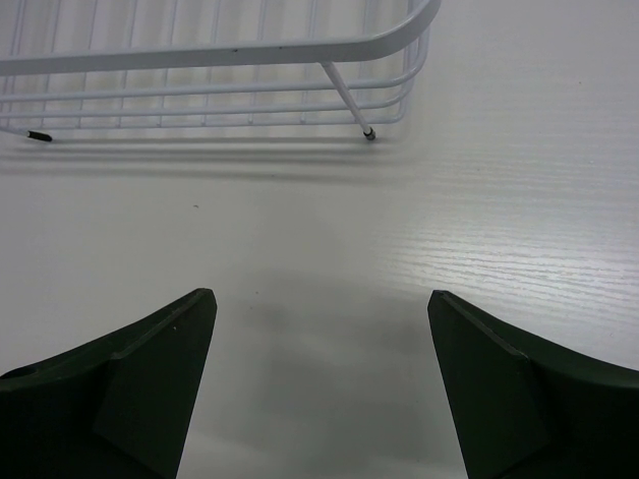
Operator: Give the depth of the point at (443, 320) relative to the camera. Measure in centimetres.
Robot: 13.3
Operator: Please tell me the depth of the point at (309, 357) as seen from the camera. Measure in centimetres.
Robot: 21.2
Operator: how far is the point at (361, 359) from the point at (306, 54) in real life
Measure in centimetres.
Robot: 14.8
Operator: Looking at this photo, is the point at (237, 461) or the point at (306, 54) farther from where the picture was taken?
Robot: point at (237, 461)
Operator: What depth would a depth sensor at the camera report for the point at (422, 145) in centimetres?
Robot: 21.3
